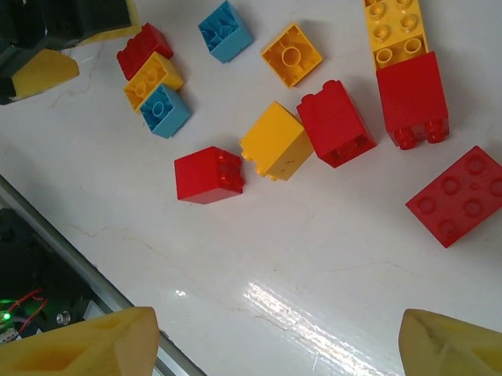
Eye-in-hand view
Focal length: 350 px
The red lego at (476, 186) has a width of 3 cm.
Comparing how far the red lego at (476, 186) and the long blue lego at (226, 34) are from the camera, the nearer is the red lego.
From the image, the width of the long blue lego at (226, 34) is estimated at 3 cm.
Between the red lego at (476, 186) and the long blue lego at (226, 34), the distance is 22 cm.
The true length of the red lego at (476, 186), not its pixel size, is 5 cm.
